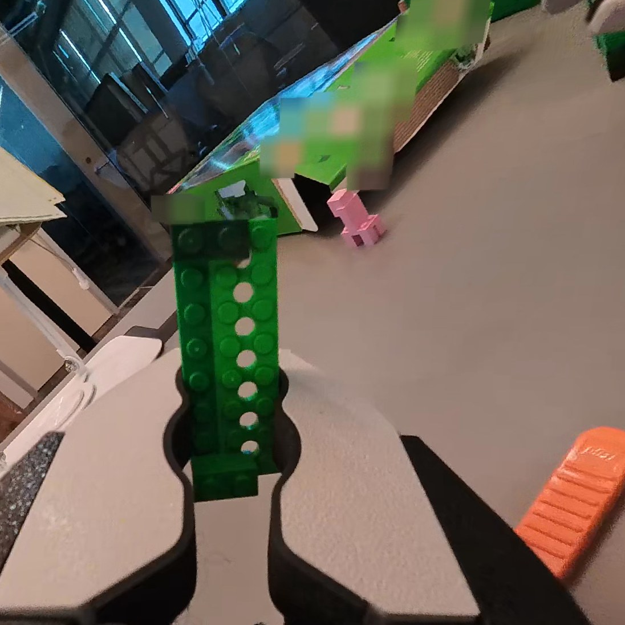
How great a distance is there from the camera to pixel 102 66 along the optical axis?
5.07 m

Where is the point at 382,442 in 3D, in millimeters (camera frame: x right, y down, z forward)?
(13, 27, 93)

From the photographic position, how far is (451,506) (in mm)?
80

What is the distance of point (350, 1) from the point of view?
1323 millimetres

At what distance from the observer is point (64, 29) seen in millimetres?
4883

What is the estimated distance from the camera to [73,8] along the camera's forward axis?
4891 millimetres

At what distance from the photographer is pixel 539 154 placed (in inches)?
12.59

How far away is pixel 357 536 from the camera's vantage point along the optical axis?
7.1cm

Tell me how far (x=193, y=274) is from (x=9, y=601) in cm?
7.0

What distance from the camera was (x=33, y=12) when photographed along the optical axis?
466.7cm

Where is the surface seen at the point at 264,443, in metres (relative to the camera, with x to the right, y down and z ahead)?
(-0.013, 0.034, 0.111)

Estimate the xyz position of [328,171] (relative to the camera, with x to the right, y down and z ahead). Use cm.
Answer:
(0.6, -10.1, 38.0)

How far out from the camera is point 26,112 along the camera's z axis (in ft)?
11.08

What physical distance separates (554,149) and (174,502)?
0.32 meters
